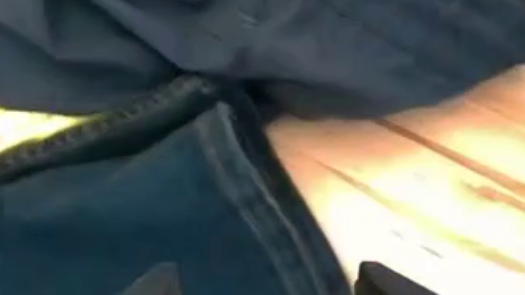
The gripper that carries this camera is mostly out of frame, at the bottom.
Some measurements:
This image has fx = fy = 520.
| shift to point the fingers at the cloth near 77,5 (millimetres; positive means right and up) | -89, 57 |
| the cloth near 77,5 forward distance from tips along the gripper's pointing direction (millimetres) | 186 |
